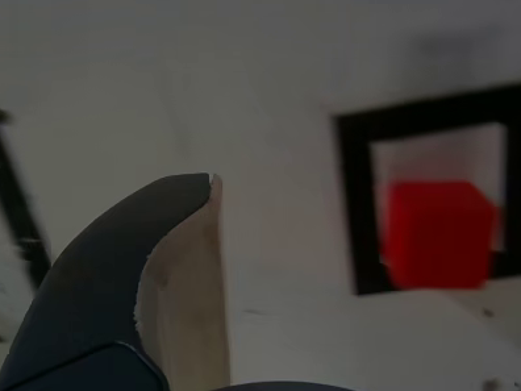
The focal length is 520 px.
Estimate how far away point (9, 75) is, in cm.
26.0
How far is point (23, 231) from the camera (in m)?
0.298
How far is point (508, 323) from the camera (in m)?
0.290
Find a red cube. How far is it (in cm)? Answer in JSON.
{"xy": [440, 221], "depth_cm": 23.3}
